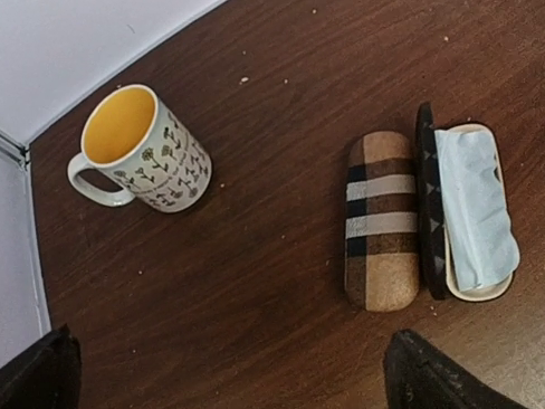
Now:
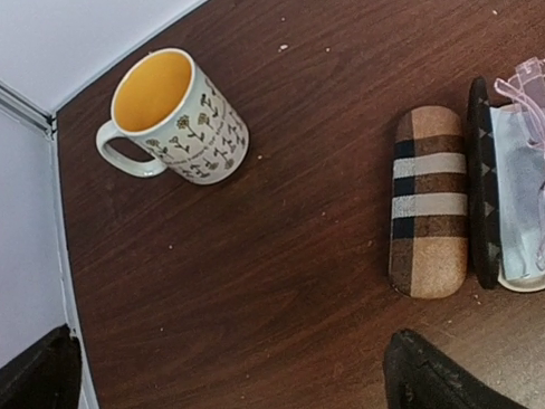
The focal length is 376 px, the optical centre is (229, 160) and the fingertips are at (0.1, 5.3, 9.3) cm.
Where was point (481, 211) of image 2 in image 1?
[428, 227]
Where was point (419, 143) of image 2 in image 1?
[370, 167]
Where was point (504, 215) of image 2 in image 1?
[454, 230]
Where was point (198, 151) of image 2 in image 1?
[163, 181]
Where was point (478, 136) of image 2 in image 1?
[423, 158]
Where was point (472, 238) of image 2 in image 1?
[422, 253]
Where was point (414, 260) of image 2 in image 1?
[368, 277]
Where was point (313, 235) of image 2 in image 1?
[273, 257]
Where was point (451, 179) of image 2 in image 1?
[401, 199]
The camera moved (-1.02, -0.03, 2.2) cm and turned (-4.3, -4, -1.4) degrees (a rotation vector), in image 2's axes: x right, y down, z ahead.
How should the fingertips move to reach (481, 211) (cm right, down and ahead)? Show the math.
Same point in image 1: (428, 227)
Lens distortion: too large to triangulate
Depth by eye ≈ 20.2 cm
Right of the camera ≈ 16.2 cm
Down from the camera ≈ 3.2 cm
From the fingertips = (right, down, depth) − fingertips = (16.2, 3.2, 20.2) − (0.1, 5.3, 9.3) = (16.1, -2.1, 10.9) cm
Would the fingertips close on that exact spot? no
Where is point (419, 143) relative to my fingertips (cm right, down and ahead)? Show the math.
Same point in image 1: (370, 167)
Lens distortion: too large to triangulate
Depth by eye ≈ 27.5 cm
Right of the camera ≈ 15.2 cm
Down from the camera ≈ -1.4 cm
From the fingertips = (right, down, depth) − fingertips = (15.2, -1.4, 27.5) − (0.1, 5.3, 9.3) = (15.1, -6.7, 18.2) cm
Would the fingertips close on that exact spot? no
